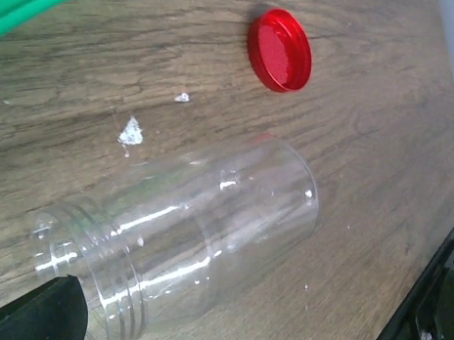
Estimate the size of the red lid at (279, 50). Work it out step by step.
Actual size: about 6.3 cm
Endpoints: (272, 9), (286, 91)
Size in pixels = sqrt((286 - 272)^2 + (91 - 9)^2) = 83 px
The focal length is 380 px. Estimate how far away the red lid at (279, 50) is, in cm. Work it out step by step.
Distance from the camera = focal length * actual size / size in pixels = 380 * 6.3 / 83 = 28.8 cm
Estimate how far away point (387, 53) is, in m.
0.465
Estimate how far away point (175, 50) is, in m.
0.235
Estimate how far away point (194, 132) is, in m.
0.240
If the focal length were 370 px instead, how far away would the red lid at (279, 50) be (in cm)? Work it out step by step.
Distance from the camera = focal length * actual size / size in pixels = 370 * 6.3 / 83 = 28.1 cm
